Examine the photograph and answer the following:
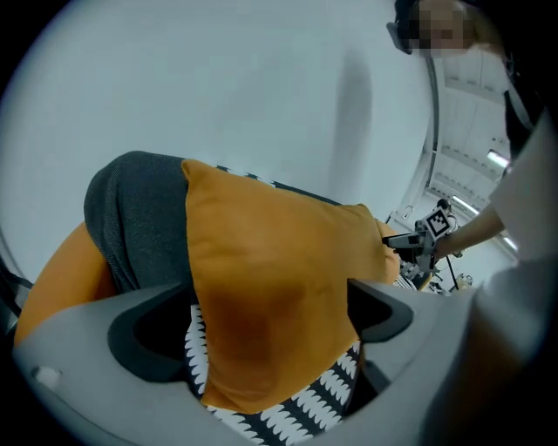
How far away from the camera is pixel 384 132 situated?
481 millimetres

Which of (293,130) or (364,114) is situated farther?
(364,114)

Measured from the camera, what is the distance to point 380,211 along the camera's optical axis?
3.107 feet

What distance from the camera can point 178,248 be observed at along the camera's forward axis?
0.537 feet

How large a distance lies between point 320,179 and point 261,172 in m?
0.219

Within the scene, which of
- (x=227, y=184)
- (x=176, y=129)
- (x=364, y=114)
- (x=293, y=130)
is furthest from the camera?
(x=364, y=114)

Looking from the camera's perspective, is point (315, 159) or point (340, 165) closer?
point (315, 159)

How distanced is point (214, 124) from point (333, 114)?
1.125 feet

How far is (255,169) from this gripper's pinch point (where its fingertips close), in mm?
278

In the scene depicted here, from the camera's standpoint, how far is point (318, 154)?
1.223 feet

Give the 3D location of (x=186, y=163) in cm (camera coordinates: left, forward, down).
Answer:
(13.0, 15.4, -8.4)

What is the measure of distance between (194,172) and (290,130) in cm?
26.4

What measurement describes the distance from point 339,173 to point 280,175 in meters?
0.263

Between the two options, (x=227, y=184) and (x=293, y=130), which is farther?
(x=293, y=130)

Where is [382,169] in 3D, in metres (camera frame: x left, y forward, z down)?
(-0.614, 0.628, -0.318)

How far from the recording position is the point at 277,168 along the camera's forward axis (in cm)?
33.4

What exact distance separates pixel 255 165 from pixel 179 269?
0.268 metres

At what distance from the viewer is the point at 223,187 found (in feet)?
0.460

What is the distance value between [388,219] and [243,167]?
164.0cm

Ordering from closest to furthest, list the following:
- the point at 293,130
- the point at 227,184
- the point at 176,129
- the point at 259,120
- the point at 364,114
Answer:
the point at 227,184 → the point at 176,129 → the point at 259,120 → the point at 293,130 → the point at 364,114

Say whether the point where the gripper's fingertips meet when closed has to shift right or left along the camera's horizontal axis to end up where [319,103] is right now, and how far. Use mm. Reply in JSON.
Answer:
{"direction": "right", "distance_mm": 107}

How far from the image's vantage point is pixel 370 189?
66.1cm

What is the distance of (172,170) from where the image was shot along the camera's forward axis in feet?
0.589

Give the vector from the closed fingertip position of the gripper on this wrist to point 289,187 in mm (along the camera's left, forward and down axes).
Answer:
(-22, 250, -152)

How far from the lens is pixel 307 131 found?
12.37 inches

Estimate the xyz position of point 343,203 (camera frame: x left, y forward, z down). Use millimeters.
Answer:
(-308, 577, -92)
